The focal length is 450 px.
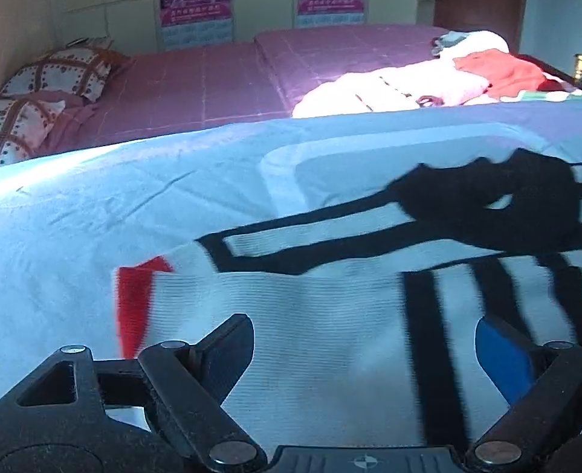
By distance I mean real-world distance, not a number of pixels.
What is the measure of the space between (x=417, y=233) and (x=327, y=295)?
0.245 ft

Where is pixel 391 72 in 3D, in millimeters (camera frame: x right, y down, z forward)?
(276, -467, 1204)

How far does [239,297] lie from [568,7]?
11.042 feet

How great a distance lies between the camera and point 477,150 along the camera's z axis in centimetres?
33.8

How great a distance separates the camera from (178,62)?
163.4cm

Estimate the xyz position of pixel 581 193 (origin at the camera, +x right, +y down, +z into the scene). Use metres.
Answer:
(0.212, -0.031, 0.282)

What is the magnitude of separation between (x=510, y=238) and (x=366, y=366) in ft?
0.425

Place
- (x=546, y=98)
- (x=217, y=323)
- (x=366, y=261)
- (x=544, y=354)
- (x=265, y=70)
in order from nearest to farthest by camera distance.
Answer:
(x=544, y=354) < (x=217, y=323) < (x=366, y=261) < (x=546, y=98) < (x=265, y=70)

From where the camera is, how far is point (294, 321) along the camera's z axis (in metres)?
0.207

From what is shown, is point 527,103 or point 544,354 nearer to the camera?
point 544,354

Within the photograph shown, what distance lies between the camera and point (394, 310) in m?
0.210

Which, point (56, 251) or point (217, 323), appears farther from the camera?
point (56, 251)

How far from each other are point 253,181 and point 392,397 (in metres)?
0.194

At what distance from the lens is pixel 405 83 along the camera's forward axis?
113.7cm

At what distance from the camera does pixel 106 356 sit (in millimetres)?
202

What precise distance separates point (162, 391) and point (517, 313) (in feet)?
0.548

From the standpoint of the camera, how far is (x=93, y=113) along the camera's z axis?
1.253 meters

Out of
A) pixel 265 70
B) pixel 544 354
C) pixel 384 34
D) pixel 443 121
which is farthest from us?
pixel 384 34

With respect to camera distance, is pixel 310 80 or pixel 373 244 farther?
pixel 310 80

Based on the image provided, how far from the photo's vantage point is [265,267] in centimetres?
23.7

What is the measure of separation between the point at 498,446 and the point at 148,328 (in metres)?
0.173

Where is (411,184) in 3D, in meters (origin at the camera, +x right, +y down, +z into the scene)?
(0.080, -0.035, 0.295)

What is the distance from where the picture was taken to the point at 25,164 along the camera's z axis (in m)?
0.375
